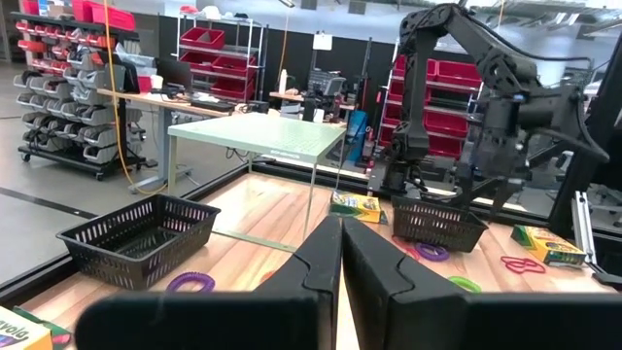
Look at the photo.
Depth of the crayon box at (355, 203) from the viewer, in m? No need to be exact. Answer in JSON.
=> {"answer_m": 0.63}
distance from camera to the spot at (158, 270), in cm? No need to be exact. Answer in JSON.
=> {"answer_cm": 36}
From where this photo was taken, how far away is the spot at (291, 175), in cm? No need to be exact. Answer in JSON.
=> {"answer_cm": 80}
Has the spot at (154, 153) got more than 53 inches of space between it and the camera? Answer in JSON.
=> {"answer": true}
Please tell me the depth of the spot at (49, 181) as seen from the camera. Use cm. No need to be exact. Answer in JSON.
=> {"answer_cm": 249}
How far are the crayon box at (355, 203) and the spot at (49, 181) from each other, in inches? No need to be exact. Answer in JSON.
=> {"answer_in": 114}
